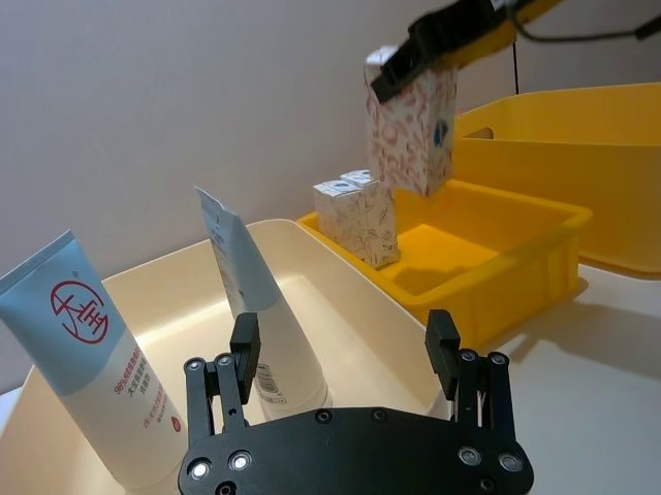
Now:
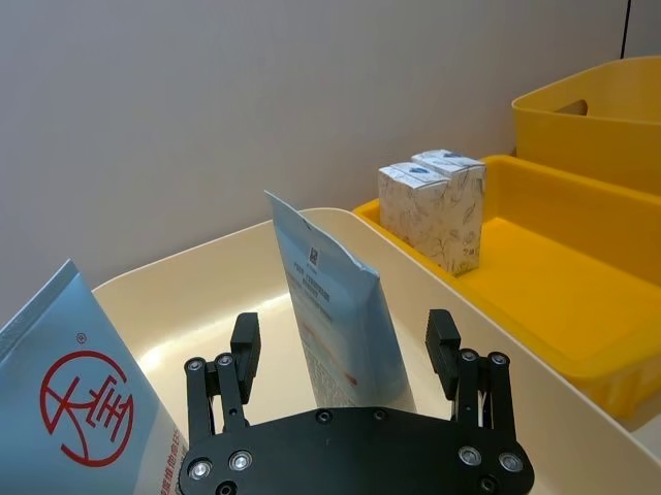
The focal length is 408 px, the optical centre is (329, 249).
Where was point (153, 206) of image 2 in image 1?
[136, 222]
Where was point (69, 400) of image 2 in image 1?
[67, 304]
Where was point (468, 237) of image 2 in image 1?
[385, 235]
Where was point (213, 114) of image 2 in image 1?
[181, 150]
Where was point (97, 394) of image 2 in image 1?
[84, 307]
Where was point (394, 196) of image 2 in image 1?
[323, 206]
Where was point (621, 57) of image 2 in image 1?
[517, 93]
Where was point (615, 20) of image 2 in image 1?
[505, 65]
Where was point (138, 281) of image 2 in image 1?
[125, 281]
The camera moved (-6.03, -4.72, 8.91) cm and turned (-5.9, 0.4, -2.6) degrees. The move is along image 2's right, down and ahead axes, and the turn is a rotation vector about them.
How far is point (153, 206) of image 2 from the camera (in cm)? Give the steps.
Same point in image 1: (136, 222)
Lens distortion: small
Without the rotation = (136, 222) rotated by (5.9, -0.4, 2.6) degrees = (132, 170)
Shift in y = 170 - 206 = -36 px
Pixels from centre = 170 - 249 = -79 px
Depth = (focal length * move down - pixels from centre * move ahead) / shift = (408 * (-4.72) - (-79) * 8.91) / (-36) = (-1925.76 - (-703.89)) / (-36) = -1221.87 / (-36) = 33.9 cm
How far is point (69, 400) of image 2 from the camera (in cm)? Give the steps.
Same point in image 1: (67, 304)
Lens distortion: small
Without the rotation = (67, 304) rotated by (5.9, -0.4, 2.6) degrees = (64, 250)
Shift in y = 250 - 400 = -150 px
Pixels from centre = 250 - 249 = 1 px
Depth = (focal length * move down - pixels from centre * move ahead) / shift = (408 * (-4.72) - 1 * 8.91) / (-150) = (-1925.76 - 8.91) / (-150) = -1934.67 / (-150) = 12.9 cm
